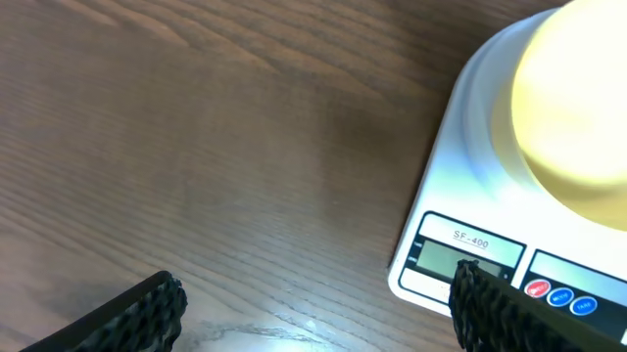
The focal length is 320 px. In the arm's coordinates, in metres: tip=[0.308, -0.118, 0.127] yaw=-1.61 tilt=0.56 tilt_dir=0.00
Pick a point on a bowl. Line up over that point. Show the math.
Bowl: pixel (578, 116)
Where the gripper would land: (319, 243)
Gap right in the image ≈ 0.157 m
Gap up in the image ≈ 0.081 m
Image right, in the arm's axes = (cos(yaw), sin(yaw)) = (cos(-1.61), sin(-1.61)) = (-0.039, -0.999)
Image up, in the arm's axes = (-sin(yaw), cos(yaw)) = (0.999, -0.039)
Move = gap right * image right + gap up * image up = 0.157 * (-0.039, -0.999) + 0.081 * (0.999, -0.039) = (0.075, -0.160) m
Target = tip + move = (0.308, -0.118) + (0.075, -0.160) = (0.383, -0.278) m
Length of the move = sqrt(0.075^2 + (-0.160)^2) = 0.177 m
Already lined up (within 0.02 m)? 0.177 >= 0.02, so no
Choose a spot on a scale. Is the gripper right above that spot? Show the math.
Scale: pixel (468, 167)
Where the gripper would land: (319, 243)
Gap right in the image ≈ 0.097 m
Gap up in the image ≈ 0.052 m
Image right, in the arm's axes = (cos(yaw), sin(yaw)) = (cos(-1.61), sin(-1.61)) = (-0.039, -0.999)
Image up, in the arm's axes = (-sin(yaw), cos(yaw)) = (0.999, -0.039)
Move = gap right * image right + gap up * image up = 0.097 * (-0.039, -0.999) + 0.052 * (0.999, -0.039) = (0.048, -0.099) m
Target = tip + move = (0.308, -0.118) + (0.048, -0.099) = (0.356, -0.217) m
Length of the move = sqrt(0.048^2 + (-0.099)^2) = 0.110 m
Lined up (within 0.02 m)? 0.110 >= 0.02, so no
